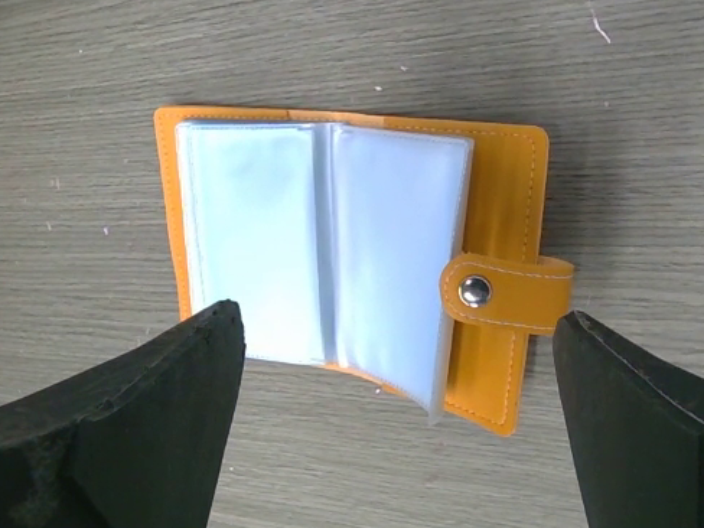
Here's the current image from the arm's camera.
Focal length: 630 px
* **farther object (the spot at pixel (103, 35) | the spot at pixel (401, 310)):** the spot at pixel (103, 35)
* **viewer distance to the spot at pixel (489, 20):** 20.1 centimeters
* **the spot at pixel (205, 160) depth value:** 24.7 centimeters
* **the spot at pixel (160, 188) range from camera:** 27.7 centimeters
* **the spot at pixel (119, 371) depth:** 10.4 centimeters
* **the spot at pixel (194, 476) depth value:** 12.0 centimeters
